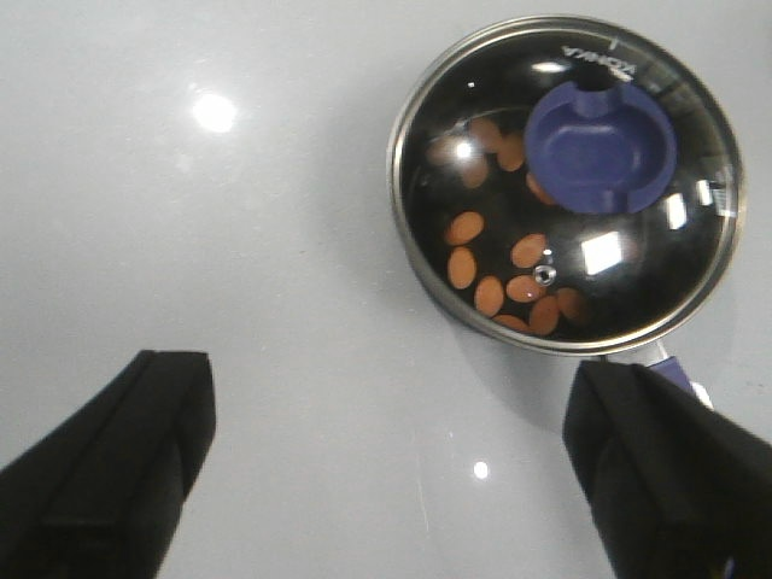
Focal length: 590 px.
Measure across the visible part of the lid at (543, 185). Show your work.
Physical size ≈ 17.3 cm
Edge pixels: (391, 185), (740, 185)
Size in the image = 740 - 391 = 349 px
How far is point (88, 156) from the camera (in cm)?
39.2
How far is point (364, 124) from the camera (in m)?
0.393
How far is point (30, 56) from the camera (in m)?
0.404
